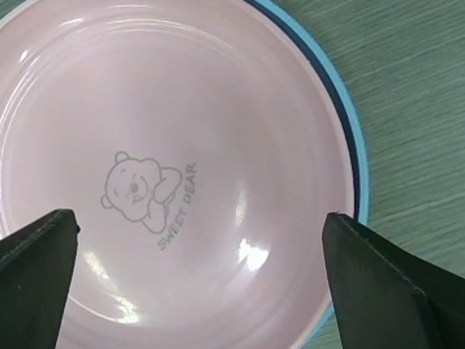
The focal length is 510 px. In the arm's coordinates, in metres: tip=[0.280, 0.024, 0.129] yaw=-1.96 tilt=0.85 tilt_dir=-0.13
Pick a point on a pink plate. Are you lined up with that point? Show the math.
Pink plate: pixel (133, 99)
Where the gripper would land if lowered vertically: (253, 188)
Offset right in the picture: about -0.058 m
Offset up in the picture: about 0.040 m
Picture right, in the arm's axes = (cos(yaw), sin(yaw)) = (cos(-1.96), sin(-1.96)) = (-0.379, -0.925)
Picture up, in the arm's axes = (-sin(yaw), cos(yaw)) = (0.925, -0.379)
Move = offset right * picture right + offset up * picture up = -0.058 * (-0.379, -0.925) + 0.040 * (0.925, -0.379) = (0.059, 0.038) m
Goal = tip + move = (0.280, 0.024) + (0.059, 0.038) = (0.339, 0.062) m
Length of the move = sqrt(0.059^2 + 0.038^2) = 0.070 m
Lined up (within 0.02 m)? 0.070 >= 0.02, so no
